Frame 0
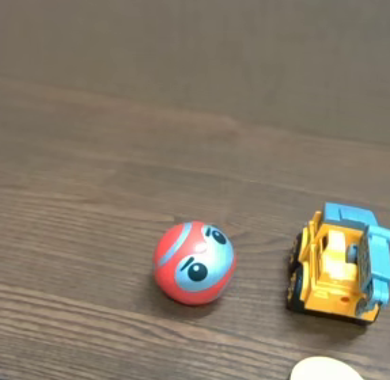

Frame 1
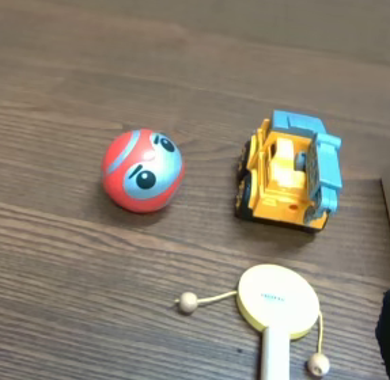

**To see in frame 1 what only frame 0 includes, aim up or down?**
up

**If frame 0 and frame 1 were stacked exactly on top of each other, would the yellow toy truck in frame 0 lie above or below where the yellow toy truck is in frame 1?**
below

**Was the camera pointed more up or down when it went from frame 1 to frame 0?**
up

